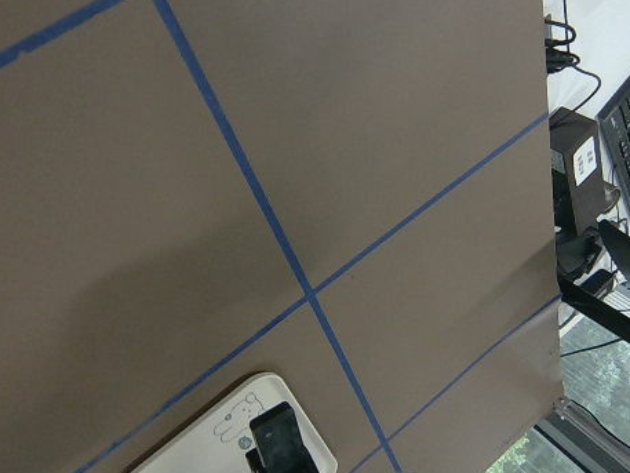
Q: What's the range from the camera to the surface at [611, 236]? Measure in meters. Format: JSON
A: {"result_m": 0.992}
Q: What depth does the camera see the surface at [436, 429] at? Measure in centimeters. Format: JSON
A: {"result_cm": 109.2}
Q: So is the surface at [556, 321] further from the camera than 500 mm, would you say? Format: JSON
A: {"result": true}
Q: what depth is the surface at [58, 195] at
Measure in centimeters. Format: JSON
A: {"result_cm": 50.6}
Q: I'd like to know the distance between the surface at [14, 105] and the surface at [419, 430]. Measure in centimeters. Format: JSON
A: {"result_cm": 82.8}
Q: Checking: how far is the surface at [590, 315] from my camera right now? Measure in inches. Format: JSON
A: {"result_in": 47.5}
